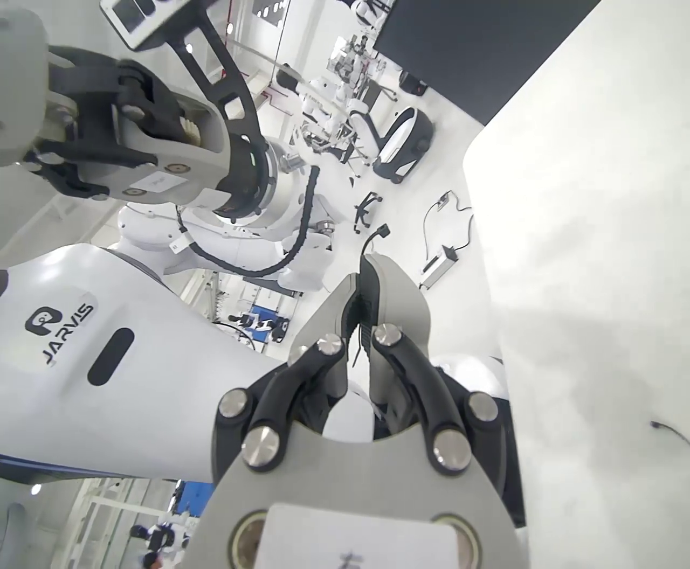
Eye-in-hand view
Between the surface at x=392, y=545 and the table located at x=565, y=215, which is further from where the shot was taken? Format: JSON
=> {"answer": "table located at x=565, y=215"}
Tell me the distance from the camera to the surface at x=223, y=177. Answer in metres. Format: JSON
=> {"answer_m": 0.148}
